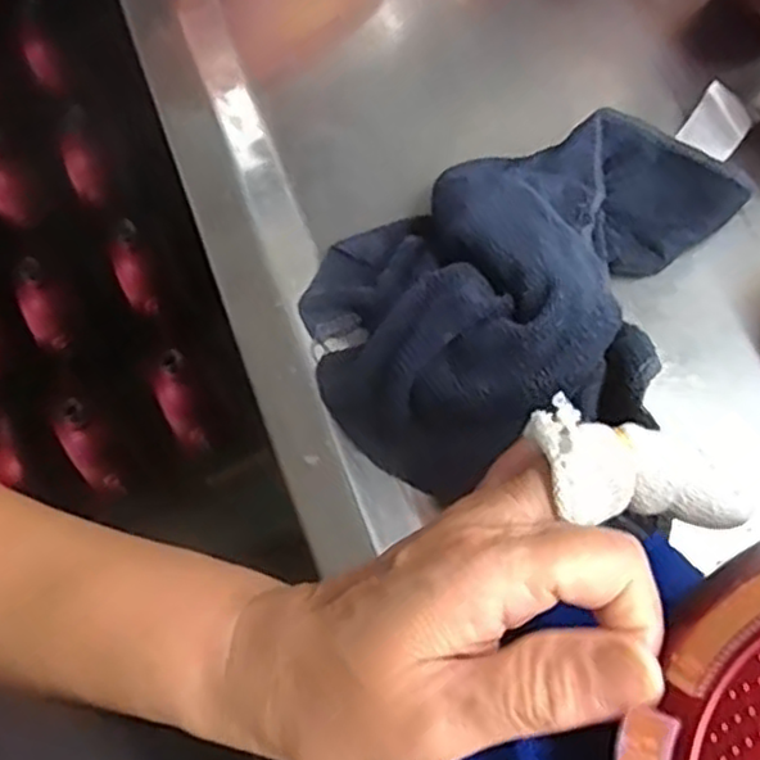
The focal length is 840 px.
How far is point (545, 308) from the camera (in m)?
0.306
